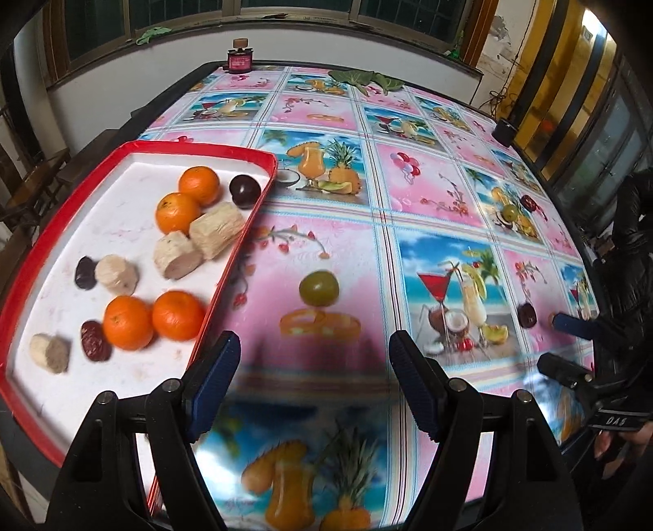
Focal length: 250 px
1. Point (x=375, y=209) closer than the red tray near (x=241, y=229)?
1) Yes
2) No
2) No
2. The green fruit near (x=319, y=288) closer than point (x=441, y=211)?
1) Yes
2) No
1) Yes
3. Point (x=510, y=372) closer than point (x=385, y=421)?
1) No
2) Yes
1) No
4. Point (x=202, y=413) closer than point (x=392, y=60)?
1) No
2) Yes
2) Yes
5. What's the depth of point (x=155, y=129) in this frame?
1) 553 mm
2) 1083 mm
3) 283 mm
4) 144 mm
3) 283 mm
6. Estimate the true distance between point (x=155, y=129) and the red tray near (x=241, y=229).
1) 416 mm
2) 281 mm
2) 281 mm
